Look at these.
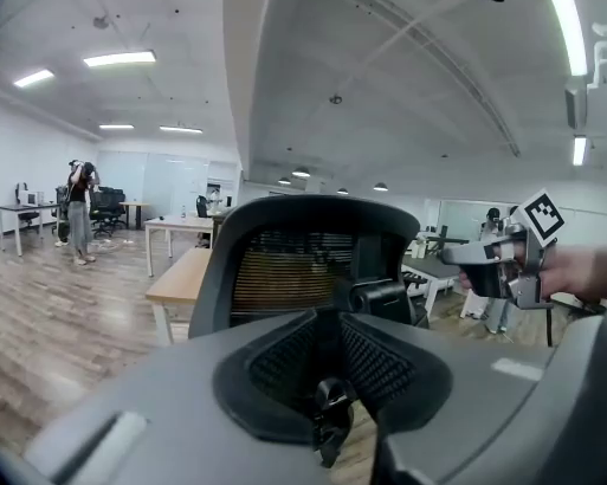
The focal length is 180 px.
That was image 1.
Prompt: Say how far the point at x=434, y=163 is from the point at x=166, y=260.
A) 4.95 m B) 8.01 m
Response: B

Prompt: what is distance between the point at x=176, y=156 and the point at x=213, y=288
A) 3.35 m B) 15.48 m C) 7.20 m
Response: C

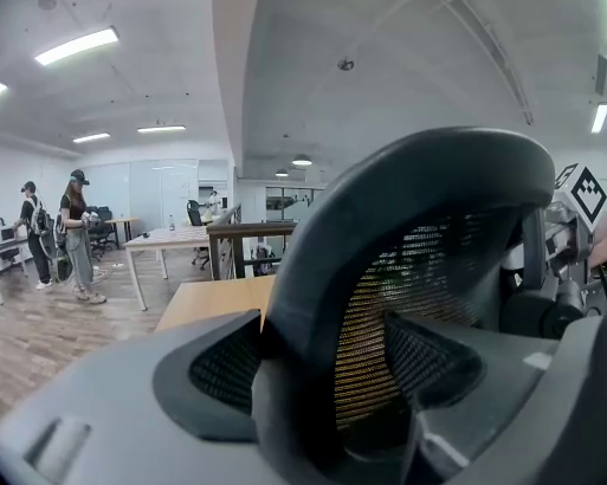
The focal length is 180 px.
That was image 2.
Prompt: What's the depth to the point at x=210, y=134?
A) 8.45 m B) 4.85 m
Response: B

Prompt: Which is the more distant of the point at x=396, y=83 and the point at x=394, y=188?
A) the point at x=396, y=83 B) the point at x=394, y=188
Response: A

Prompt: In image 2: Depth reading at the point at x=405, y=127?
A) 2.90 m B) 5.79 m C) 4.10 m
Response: C

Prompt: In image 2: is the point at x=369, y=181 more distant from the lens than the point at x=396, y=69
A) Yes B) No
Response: B

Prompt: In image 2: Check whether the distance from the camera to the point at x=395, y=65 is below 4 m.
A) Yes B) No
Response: A

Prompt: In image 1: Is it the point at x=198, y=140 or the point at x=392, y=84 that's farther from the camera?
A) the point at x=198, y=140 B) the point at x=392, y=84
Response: A

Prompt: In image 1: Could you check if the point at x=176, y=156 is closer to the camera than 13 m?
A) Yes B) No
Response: A

